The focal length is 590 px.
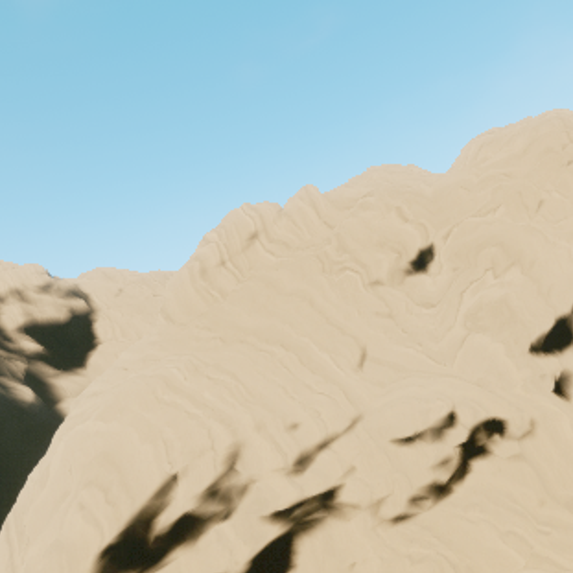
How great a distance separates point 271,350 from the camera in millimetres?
34906

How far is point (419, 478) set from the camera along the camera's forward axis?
2905 centimetres

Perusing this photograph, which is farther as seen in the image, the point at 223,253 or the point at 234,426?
the point at 223,253

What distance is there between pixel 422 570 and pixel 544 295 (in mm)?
14541

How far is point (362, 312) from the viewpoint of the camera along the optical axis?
121 ft

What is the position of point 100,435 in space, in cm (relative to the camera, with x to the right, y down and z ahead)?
(-925, 741, 3206)

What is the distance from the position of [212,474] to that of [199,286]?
15.8 metres

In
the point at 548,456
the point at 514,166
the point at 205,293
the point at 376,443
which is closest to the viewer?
the point at 548,456

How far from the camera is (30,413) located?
7863 cm

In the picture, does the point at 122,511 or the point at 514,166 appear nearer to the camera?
the point at 122,511

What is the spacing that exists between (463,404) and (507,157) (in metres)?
17.5

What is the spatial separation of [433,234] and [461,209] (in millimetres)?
2399

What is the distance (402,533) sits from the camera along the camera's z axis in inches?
1137

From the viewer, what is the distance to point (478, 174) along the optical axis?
37.8 meters

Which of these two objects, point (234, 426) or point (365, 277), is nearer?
point (234, 426)

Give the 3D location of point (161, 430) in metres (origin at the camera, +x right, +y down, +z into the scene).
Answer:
(-5.94, 6.89, 30.58)

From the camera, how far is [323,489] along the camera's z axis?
29385mm

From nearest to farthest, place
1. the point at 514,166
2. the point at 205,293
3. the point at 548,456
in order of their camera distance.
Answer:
the point at 548,456, the point at 514,166, the point at 205,293

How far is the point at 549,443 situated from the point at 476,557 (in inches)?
247

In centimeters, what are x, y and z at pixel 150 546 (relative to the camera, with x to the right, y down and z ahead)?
(-619, 1203, 2990)

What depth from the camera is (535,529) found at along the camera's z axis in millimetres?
26742

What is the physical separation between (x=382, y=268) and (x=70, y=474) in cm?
2074

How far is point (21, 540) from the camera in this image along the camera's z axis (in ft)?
120
